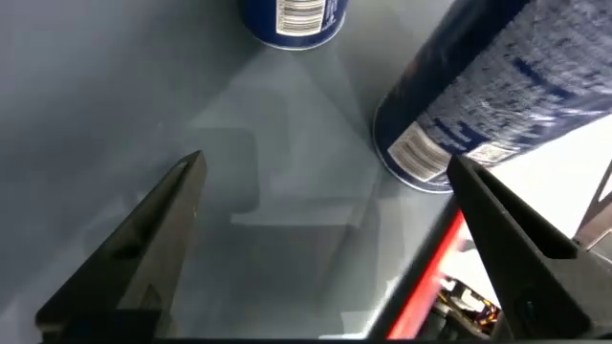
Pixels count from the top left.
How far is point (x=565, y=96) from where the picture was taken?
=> approximately 8.5 cm
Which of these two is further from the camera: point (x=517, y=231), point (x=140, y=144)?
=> point (x=140, y=144)
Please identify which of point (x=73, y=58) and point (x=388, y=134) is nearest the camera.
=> point (x=388, y=134)
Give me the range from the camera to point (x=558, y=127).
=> approximately 9.8 cm
